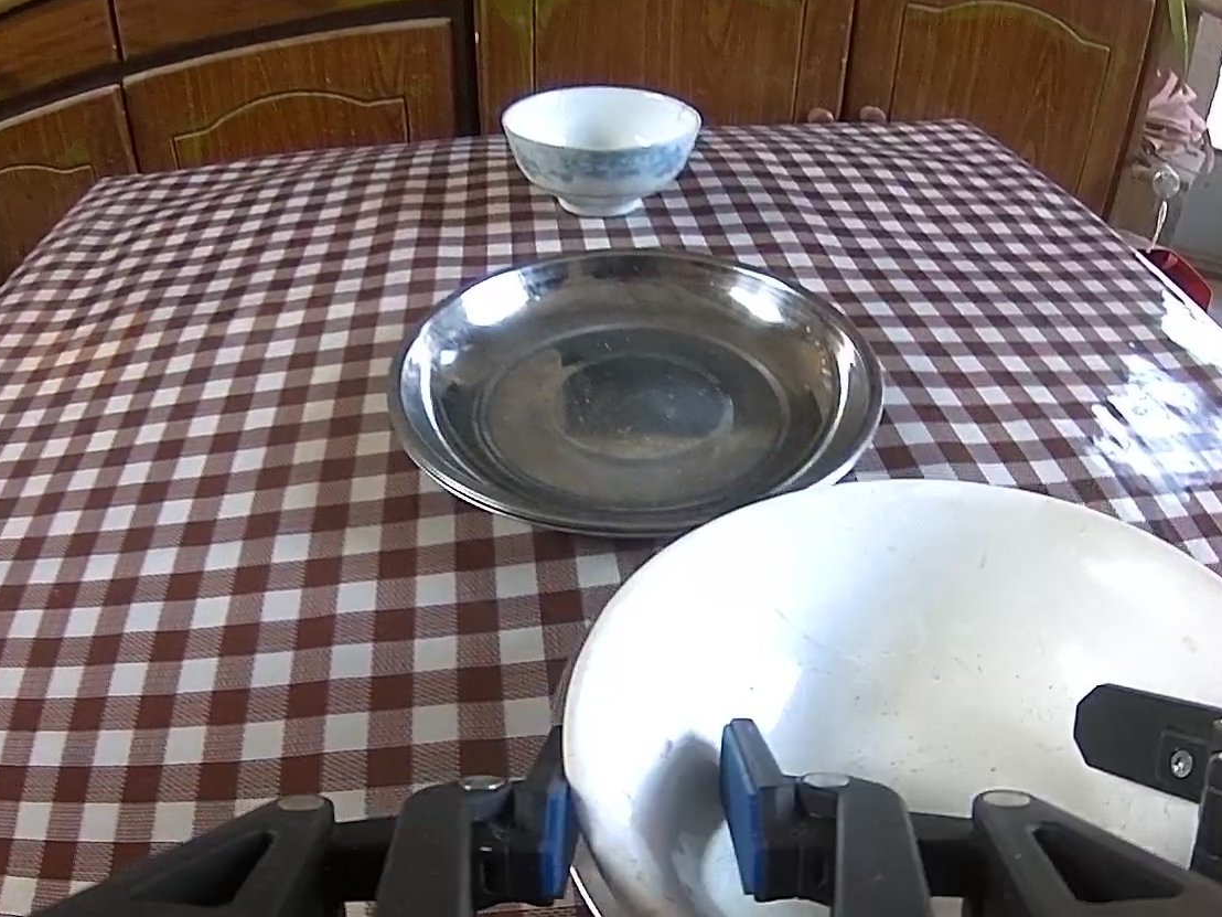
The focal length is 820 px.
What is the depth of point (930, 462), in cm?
34.5
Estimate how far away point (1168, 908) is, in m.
0.063
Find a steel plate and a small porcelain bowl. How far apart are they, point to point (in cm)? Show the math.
Steel plate: at (619, 390), depth: about 36.9 cm
Small porcelain bowl: at (601, 150), depth: about 43.8 cm
Gap across the image: about 16.1 cm
Depth gap = 43.8 - 36.9 = 6.9 cm
Total distance = sqrt(gap across the image^2 + depth gap^2) = sqrt(16.1^2 + 6.9^2) = 17.5 cm
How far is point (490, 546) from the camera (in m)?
0.307
